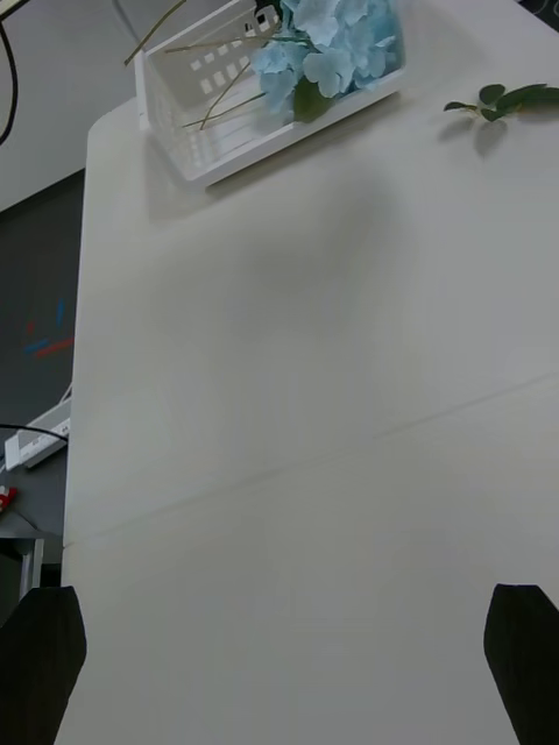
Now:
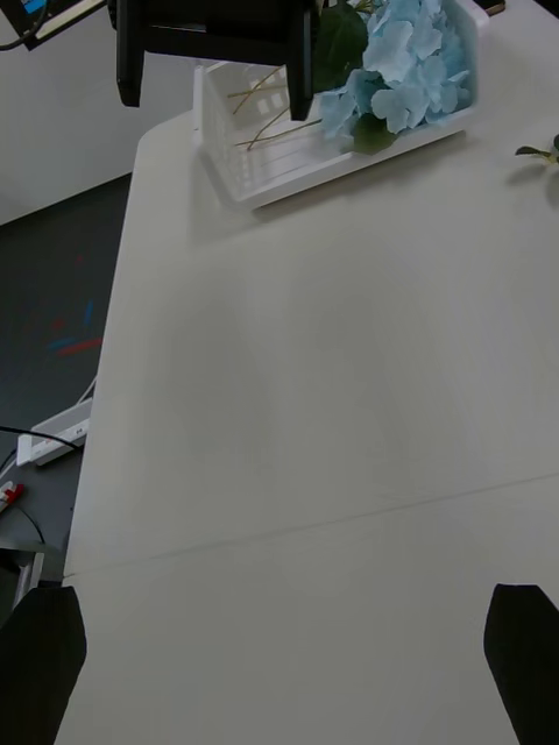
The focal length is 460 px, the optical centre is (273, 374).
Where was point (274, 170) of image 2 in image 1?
[222, 148]
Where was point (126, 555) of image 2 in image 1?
[120, 518]
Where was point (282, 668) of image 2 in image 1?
[270, 592]
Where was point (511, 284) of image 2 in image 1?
[447, 231]
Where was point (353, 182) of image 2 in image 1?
[298, 152]
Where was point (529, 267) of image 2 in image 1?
[462, 214]
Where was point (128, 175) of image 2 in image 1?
[82, 171]
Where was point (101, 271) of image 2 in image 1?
[68, 270]
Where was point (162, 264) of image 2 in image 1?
[124, 250]
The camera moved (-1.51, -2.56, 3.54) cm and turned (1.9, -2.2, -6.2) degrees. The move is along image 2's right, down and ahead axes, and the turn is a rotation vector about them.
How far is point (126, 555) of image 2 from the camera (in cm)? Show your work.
Match in image 1: (120, 518)
Lens distortion: small
With the camera's turn undone = (120, 518) rotated by (-1.9, 2.2, 6.2) degrees = (123, 516)
Parallax in y = 516 − 555 = -39 px
Pixels from centre = 516 − 374 = 142 px
Depth = (focal length × move down − pixels from centre × move ahead) / parallax = (460 × (-2.56) − 142 × 3.54) / (-39) = (-1177.6 − 502.68) / (-39) = -1680.28 / (-39) = 43.1 cm
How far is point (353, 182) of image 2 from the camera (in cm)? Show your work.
Match in image 1: (298, 152)
Lens distortion: small
With the camera's turn undone = (298, 152) rotated by (-1.9, 2.2, 6.2) degrees = (338, 175)
Parallax in x = 338 − 353 = -15 px
Pixels from centre = 338 − 273 = 65 px
Depth = (focal length × move right − pixels from centre × move ahead) / parallax = (460 × (-1.51) − 65 × 3.54) / (-15) = (-694.6 − 230.1) / (-15) = -924.7 / (-15) = 61.6 cm
